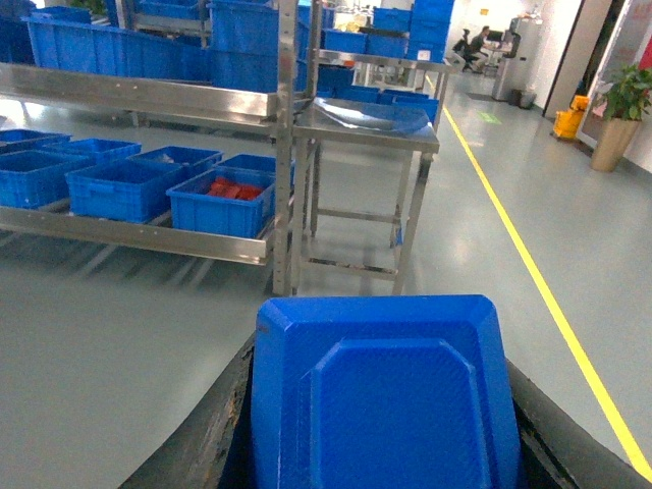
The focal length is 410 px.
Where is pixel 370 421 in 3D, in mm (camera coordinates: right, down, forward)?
(6, 27, 67)

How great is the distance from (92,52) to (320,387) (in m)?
1.67

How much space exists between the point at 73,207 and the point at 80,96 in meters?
0.50

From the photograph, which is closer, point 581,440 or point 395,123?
point 581,440

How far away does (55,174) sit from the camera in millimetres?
1721

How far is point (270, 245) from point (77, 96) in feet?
2.71

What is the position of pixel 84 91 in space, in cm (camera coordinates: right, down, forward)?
(-82.5, -54.0, 135.6)

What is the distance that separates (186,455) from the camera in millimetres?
61

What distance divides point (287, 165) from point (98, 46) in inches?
28.50

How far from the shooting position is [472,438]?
66mm

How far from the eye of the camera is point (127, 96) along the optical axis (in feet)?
4.42

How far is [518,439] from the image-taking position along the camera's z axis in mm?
69

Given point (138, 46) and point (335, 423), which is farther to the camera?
point (138, 46)

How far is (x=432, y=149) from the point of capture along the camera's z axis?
1.48m

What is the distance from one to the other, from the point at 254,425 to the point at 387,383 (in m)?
0.03

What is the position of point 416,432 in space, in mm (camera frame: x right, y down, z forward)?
(14, 30, 68)

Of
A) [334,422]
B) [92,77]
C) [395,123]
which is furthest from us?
[395,123]

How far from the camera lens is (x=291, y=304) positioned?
7.4cm

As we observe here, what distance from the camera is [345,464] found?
6.4 centimetres

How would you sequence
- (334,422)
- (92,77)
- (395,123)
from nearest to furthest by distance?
(334,422)
(92,77)
(395,123)

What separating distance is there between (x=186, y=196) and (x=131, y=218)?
30.2 cm

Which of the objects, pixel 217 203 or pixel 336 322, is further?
pixel 217 203

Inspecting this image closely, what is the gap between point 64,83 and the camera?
1351 mm
